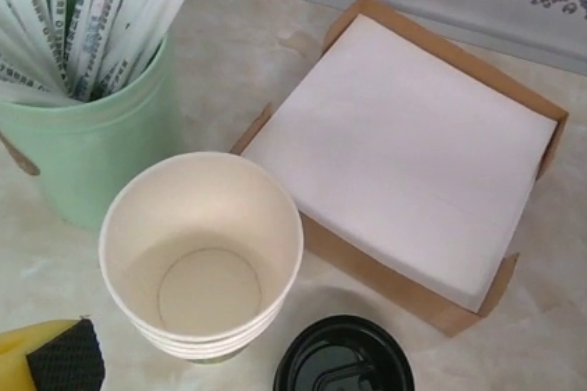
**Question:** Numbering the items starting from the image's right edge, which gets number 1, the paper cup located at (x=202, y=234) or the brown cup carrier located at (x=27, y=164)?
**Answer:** the paper cup

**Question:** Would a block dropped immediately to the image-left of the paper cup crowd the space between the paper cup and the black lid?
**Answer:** no

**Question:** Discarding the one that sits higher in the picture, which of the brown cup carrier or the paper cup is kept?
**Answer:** the paper cup

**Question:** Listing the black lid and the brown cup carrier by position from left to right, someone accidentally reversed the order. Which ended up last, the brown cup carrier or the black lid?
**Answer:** the brown cup carrier

